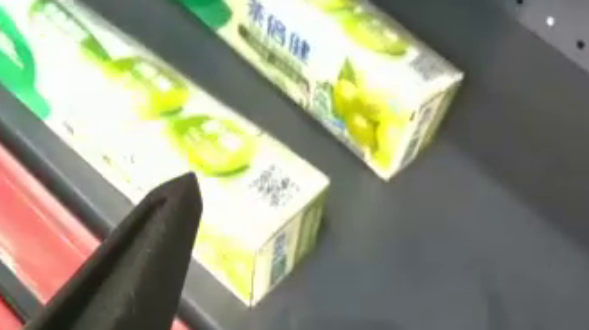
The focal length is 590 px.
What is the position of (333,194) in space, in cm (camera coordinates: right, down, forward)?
(1.8, 1.4, 27.5)

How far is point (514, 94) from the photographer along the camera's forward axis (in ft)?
1.096

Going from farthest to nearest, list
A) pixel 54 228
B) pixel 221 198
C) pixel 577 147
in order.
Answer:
pixel 577 147, pixel 54 228, pixel 221 198

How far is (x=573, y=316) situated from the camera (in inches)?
9.94

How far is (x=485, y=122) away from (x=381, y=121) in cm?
8.5

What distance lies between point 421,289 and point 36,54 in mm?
178

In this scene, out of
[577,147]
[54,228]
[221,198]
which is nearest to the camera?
[221,198]

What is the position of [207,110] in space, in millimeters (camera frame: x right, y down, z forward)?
(-30, -19, 220)

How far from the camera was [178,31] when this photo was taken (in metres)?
0.322

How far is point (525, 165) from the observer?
302mm

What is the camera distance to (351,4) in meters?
0.270

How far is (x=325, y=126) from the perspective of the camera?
0.294 m

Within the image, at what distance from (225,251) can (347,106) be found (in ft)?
0.318

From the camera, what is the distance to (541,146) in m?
0.312

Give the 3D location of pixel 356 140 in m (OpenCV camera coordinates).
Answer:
(0.030, -0.012, 0.281)

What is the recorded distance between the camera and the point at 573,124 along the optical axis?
32.8 centimetres

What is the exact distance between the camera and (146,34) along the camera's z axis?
12.42 inches

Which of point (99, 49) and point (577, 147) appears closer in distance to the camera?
point (99, 49)

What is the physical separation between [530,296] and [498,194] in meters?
0.057

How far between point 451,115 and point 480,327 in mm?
121

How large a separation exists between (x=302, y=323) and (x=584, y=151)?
195mm

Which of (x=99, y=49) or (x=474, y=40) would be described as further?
(x=474, y=40)

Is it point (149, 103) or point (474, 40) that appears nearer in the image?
point (149, 103)
